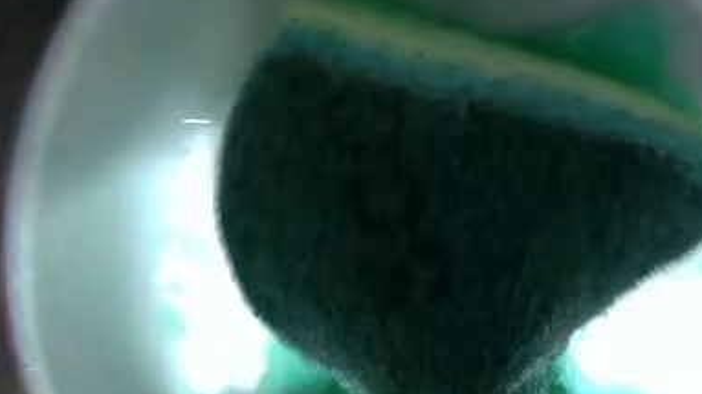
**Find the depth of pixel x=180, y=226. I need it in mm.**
roughly 103 mm

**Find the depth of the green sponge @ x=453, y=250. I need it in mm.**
roughly 76 mm

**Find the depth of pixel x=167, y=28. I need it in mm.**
roughly 90 mm

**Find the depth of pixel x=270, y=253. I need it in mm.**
roughly 90 mm

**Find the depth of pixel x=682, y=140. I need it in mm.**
roughly 78 mm

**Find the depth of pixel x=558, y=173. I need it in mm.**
roughly 74 mm

